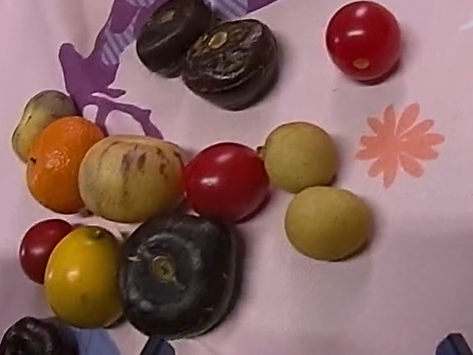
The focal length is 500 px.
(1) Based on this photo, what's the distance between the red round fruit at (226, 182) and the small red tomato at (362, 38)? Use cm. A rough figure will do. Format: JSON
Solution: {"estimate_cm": 7}
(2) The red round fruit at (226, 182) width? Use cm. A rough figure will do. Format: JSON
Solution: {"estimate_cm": 3}
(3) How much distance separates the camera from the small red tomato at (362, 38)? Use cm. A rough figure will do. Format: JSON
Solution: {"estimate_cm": 18}
